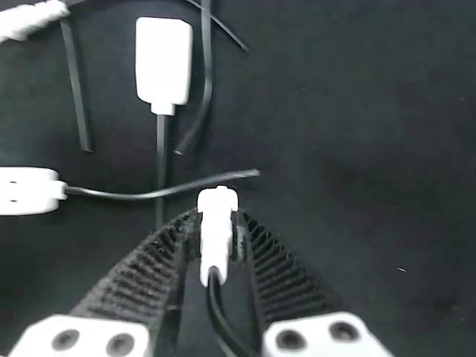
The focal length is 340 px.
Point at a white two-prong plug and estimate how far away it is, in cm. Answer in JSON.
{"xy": [216, 241], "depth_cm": 12.2}
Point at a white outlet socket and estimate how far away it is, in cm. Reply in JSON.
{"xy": [164, 60], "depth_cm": 21.0}
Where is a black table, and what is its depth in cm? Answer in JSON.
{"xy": [357, 111], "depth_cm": 23.7}
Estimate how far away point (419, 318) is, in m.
0.257
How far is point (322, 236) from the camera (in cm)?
24.6
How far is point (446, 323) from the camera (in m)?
0.259
